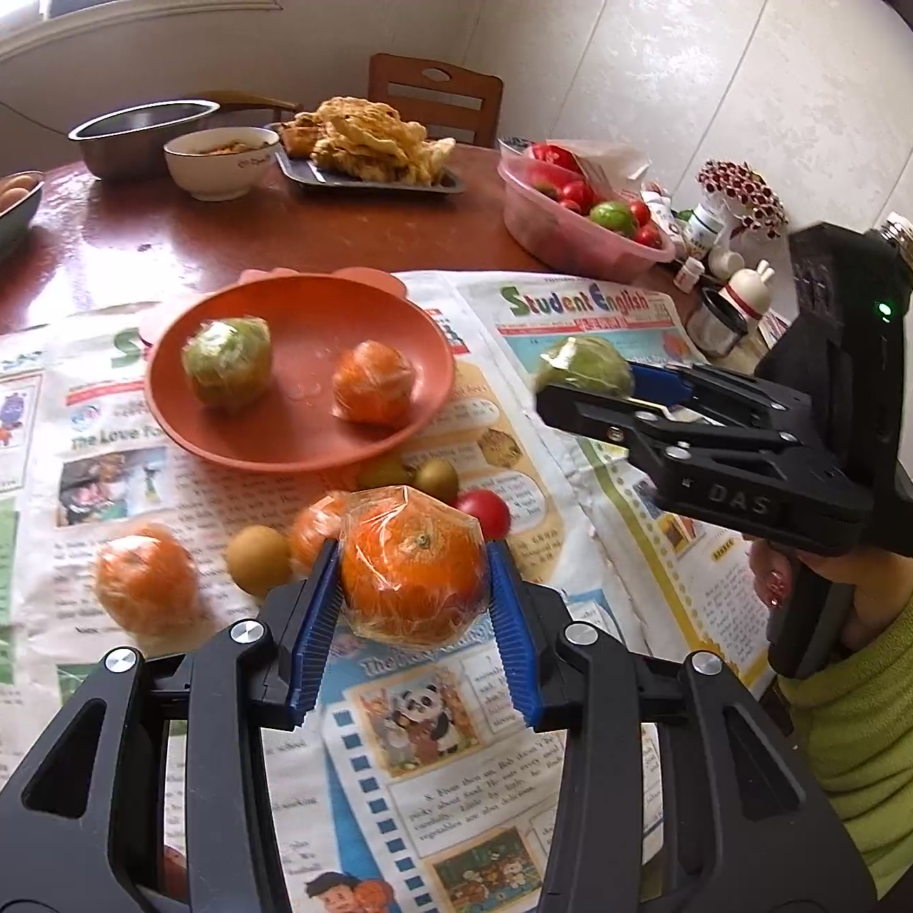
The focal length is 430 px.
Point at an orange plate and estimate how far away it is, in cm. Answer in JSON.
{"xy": [300, 436], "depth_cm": 20.4}
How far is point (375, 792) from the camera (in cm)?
12.3
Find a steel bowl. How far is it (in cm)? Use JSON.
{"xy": [142, 138], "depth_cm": 29.1}
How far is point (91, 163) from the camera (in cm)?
29.8
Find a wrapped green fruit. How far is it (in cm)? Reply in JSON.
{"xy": [227, 362], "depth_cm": 17.3}
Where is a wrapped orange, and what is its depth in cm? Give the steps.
Location: (374, 383)
Endpoints: (367, 424), (380, 342)
Apparent size = √((380 - 367)² + (424 - 342)²) = 83 px
True size ≈ 3.9 cm
Depth = focal length · true size / apparent size = 430 · 3.9 / 83 = 20.2 cm
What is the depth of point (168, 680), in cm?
6.5
